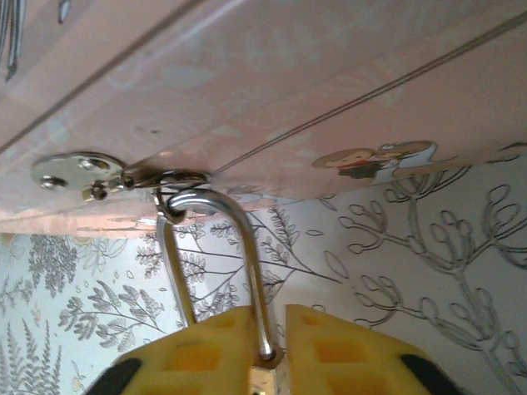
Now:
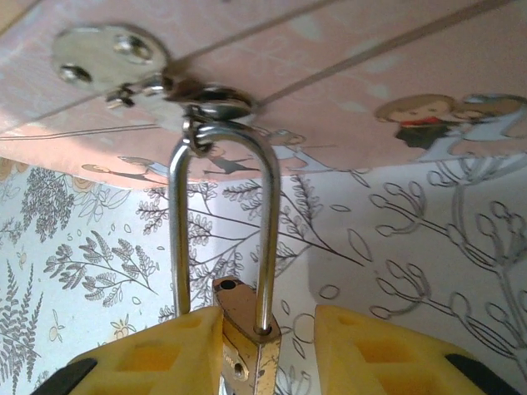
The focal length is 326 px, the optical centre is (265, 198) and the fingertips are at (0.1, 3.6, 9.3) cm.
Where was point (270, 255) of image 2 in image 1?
[254, 295]
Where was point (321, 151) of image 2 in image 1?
[284, 191]
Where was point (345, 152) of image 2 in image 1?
[304, 189]
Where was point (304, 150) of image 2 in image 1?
[268, 193]
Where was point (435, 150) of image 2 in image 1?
[380, 177]
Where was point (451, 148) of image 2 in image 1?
[394, 174]
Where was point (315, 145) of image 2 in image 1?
[276, 189]
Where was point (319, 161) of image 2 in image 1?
[286, 197]
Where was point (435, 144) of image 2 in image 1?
[378, 174]
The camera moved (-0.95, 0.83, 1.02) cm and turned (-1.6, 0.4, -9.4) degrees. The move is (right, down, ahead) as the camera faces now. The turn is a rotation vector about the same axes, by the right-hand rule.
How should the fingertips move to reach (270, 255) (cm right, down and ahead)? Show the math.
Same point in image 1: (254, 295)
Lens distortion: small
Without the rotation = (254, 295) rotated by (1.6, -0.4, 9.4) degrees = (237, 282)
Disparity in x = 237 − 270 = -33 px
Pixels from centre = 237 − 265 = -28 px
Depth = (focal length × move right − pixels from centre × move ahead) / disparity = (326 × (-0.95) − (-28) × 1.02) / (-33) = (-309.7 − (-28.56)) / (-33) = -281.14 / (-33) = 8.5 cm
Right of the camera = (x − centre x) × depth / focal length = (270 − 265) × 8.5 / 326 = 0.1 cm
Down from the camera = (y − centre y) × depth / focal length = (255 − 198) × 8.5 / 326 = 1.5 cm
From the fingertips = (right, down, depth) − fingertips = (0.1, 1.5, 8.5) − (0.1, 3.6, 9.3) = (0.0, -2.1, -0.8) cm
Would closing now pinch that exact spot? no
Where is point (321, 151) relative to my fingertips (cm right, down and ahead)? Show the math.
Same point in image 1: (284, 191)
Lens distortion: small
Without the rotation = (284, 191) rotated by (1.6, -0.4, 9.4) degrees = (283, 185)
Disparity in x = 283 − 321 = -38 px
Pixels from centre = 283 − 265 = 18 px
Depth = (focal length × move right − pixels from centre × move ahead) / disparity = (326 × (-0.95) − 18 × 1.02) / (-38) = (-309.7 − 18.36) / (-38) = -328.06 / (-38) = 8.6 cm
Right of the camera = (x − centre x) × depth / focal length = (321 − 265) × 8.6 / 326 = 1.5 cm
Down from the camera = (y − centre y) × depth / focal length = (151 − 198) × 8.6 / 326 = -1.2 cm
From the fingertips = (right, down, depth) − fingertips = (1.5, -1.2, 8.6) − (0.1, 3.6, 9.3) = (1.4, -4.8, -0.7) cm
Would closing now pinch that exact spot? no
